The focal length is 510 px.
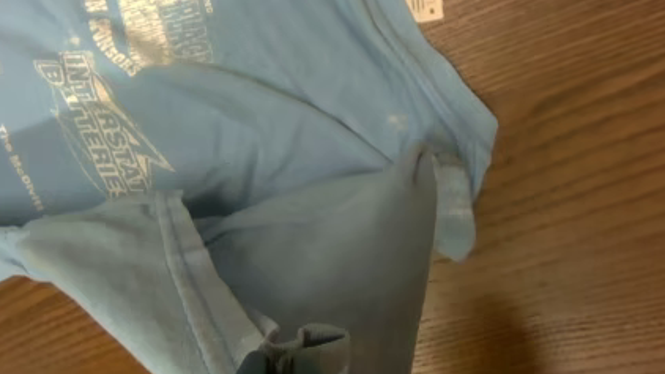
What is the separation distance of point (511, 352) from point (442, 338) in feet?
0.126

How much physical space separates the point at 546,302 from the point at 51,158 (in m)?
0.315

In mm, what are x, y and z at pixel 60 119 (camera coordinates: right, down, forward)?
(-176, -44, 314)

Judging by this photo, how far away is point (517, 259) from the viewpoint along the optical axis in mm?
288

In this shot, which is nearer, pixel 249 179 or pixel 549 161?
pixel 549 161

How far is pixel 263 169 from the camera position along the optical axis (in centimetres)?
29.8

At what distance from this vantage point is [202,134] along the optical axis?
0.985 ft

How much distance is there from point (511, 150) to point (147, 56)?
21.1 cm

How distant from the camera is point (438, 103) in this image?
27.3 cm

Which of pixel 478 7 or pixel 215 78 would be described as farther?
pixel 215 78

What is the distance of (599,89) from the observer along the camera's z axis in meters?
0.261

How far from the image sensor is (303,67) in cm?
28.1

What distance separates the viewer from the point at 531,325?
0.969ft

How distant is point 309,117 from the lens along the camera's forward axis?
0.286 meters

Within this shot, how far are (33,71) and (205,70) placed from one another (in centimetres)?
11.9

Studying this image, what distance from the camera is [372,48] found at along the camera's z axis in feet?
0.895

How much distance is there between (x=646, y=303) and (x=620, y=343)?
0.085ft

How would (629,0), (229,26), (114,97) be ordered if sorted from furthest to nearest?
(114,97) → (229,26) → (629,0)

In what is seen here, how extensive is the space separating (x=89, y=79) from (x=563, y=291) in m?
0.301

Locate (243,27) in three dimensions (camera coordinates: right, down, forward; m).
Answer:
(-0.050, -0.089, 0.281)

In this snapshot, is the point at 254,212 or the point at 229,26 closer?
the point at 229,26

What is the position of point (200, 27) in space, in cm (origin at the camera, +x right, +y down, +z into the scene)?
(-7.5, -9.1, 28.5)

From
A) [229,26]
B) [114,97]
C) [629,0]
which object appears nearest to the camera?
[629,0]
